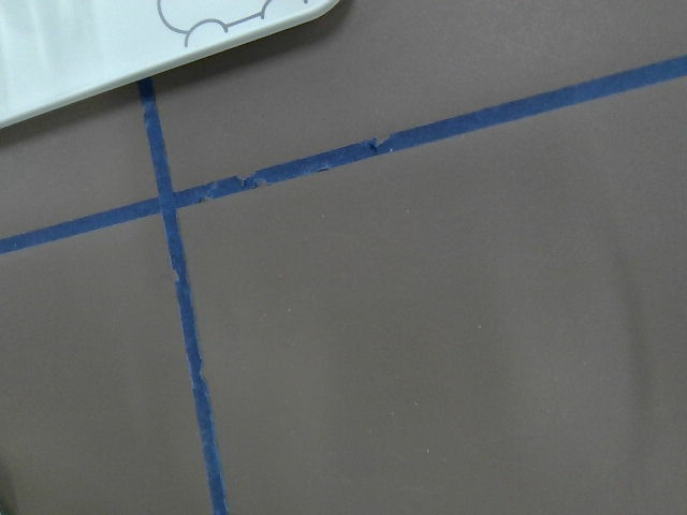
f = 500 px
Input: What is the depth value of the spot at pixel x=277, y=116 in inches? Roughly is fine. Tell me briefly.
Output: The distance from the camera to the spot at pixel x=277, y=116 is 11 in.
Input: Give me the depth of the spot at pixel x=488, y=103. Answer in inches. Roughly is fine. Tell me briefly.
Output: The depth of the spot at pixel x=488, y=103 is 10 in.
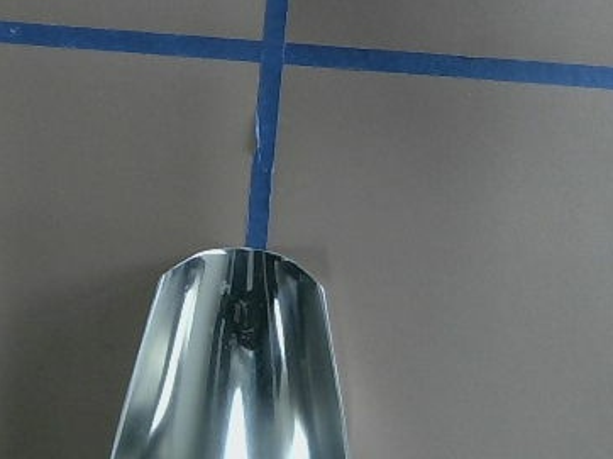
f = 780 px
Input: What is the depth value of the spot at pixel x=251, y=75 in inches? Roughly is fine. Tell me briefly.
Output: The distance from the camera to the spot at pixel x=251, y=75 is 14 in.
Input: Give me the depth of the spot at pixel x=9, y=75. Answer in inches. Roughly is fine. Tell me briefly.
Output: The depth of the spot at pixel x=9, y=75 is 14 in.
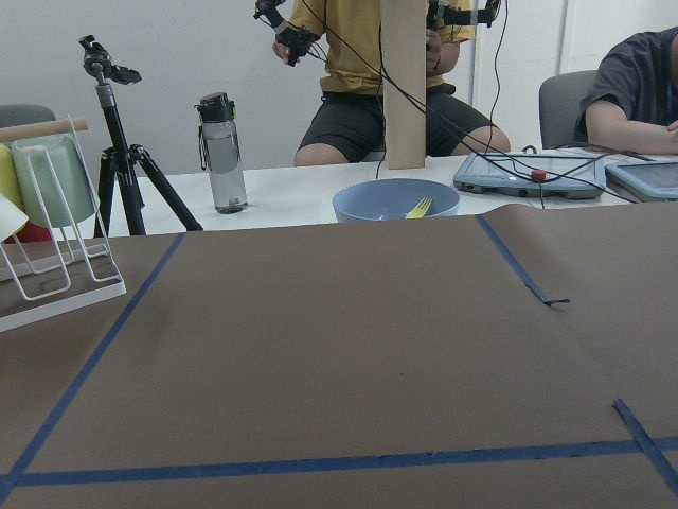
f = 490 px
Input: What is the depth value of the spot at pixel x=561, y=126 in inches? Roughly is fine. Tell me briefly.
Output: The distance from the camera to the spot at pixel x=561, y=126 is 65 in.
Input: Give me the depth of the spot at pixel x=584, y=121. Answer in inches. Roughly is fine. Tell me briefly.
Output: The depth of the spot at pixel x=584, y=121 is 55 in.
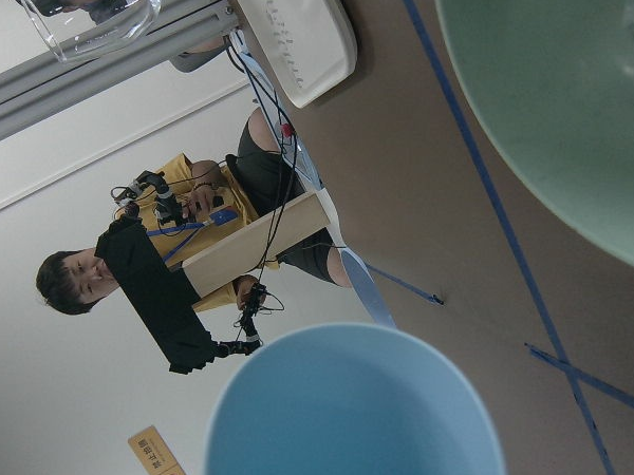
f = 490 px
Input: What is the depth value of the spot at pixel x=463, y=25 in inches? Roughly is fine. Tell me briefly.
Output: The distance from the camera to the spot at pixel x=463, y=25 is 6 in.
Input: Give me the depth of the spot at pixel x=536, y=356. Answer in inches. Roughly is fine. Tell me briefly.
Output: The depth of the spot at pixel x=536, y=356 is 14 in.
